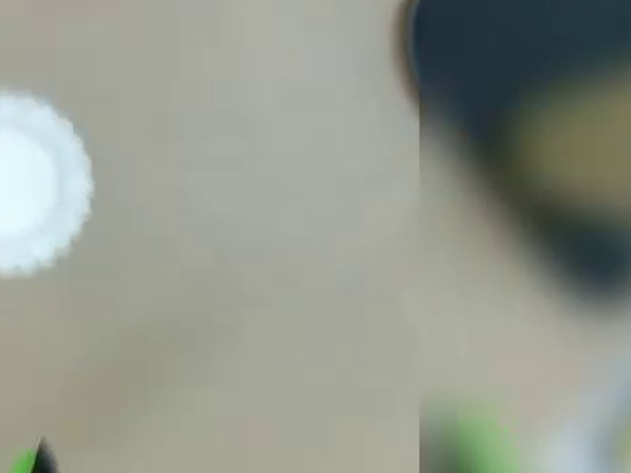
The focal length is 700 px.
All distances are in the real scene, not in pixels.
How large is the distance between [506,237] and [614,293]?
0.339 feet

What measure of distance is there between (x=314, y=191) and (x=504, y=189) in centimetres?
12.8

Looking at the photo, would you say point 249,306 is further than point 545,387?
No

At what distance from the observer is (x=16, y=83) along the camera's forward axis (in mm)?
354

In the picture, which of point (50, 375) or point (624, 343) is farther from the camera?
point (624, 343)

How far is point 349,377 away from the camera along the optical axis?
0.428 metres

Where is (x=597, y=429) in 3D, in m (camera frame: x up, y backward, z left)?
(-0.154, -0.512, -0.226)

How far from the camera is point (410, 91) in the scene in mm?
417

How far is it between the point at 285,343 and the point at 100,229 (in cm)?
12.7

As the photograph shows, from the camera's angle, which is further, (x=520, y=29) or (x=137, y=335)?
(x=520, y=29)

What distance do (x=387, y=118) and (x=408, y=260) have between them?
8.8 centimetres

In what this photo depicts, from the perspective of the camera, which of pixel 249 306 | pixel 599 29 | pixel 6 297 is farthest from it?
pixel 599 29

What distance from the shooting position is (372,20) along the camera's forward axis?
0.406 meters

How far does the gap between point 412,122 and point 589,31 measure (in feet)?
0.501

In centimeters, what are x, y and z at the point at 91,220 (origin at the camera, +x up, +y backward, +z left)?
(0.8, -37.5, 12.4)

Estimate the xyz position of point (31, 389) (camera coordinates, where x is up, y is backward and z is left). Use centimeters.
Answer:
(-9.2, -37.7, 16.2)

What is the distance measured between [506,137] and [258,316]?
0.190 metres

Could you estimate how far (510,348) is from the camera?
457 millimetres

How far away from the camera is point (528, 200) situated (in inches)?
17.37

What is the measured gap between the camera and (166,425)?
401 millimetres

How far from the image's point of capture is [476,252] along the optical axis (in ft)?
1.449

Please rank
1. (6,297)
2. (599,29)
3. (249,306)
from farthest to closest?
(599,29)
(249,306)
(6,297)

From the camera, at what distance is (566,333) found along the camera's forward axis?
468 mm
